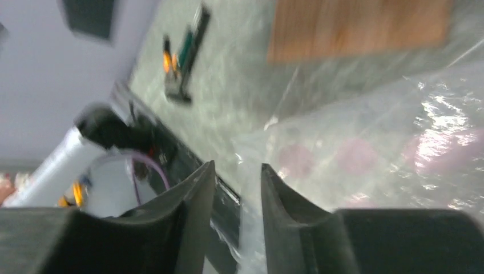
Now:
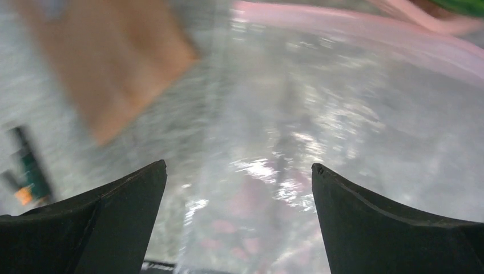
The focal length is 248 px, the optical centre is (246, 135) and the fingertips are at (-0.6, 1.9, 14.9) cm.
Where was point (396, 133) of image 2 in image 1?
out of view
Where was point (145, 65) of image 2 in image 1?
[384, 20]
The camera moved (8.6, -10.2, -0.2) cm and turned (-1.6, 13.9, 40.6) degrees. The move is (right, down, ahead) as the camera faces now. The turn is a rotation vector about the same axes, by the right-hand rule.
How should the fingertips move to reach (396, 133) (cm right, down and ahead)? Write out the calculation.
Match in image 1: out of view, so can't triangulate
Depth by eye ≈ 22.1 cm
Right of the camera = (x − centre x) × depth ÷ focal length = (396 − 246) × 22.1 ÷ 248 = 13.4 cm
Down from the camera = (y − centre y) × depth ÷ focal length = (133 − 135) × 22.1 ÷ 248 = -0.2 cm
Offset = (right, down, depth) − fingertips = (13.4, -0.2, 22.1) − (-0.6, 1.9, 14.9) = (14.0, -2.1, 7.2) cm
Is that point where the fingertips would close? no
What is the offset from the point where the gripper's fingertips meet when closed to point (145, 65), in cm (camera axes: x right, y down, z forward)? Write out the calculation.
Match in image 1: (384, 20)
Lens distortion: small
Without the rotation = (384, 20) rotated by (1.6, -13.9, -40.6) degrees = (217, -22)
Shift in y = -22 − 65 = -87 px
Pixels from centre = -22 − 135 = -157 px
Depth = (focal length × move down − pixels from centre × move ahead) ÷ shift = (248 × (-10.2) − (-157) × (-0.2)) ÷ (-87) = (-2529.6 − 31.4) ÷ (-87) = -2561 ÷ (-87) = 29.4 cm
Right of the camera = (x − centre x) × depth ÷ focal length = (145 − 246) × 29.4 ÷ 248 = -12.0 cm
Down from the camera = (y − centre y) × depth ÷ focal length = (65 − 135) × 29.4 ÷ 248 = -8.3 cm
Offset = (right, down, depth) − fingertips = (-12.0, -8.3, 29.4) − (-0.6, 1.9, 14.9) = (-11.4, -10.2, 14.5) cm
Is that point where the fingertips would close? no
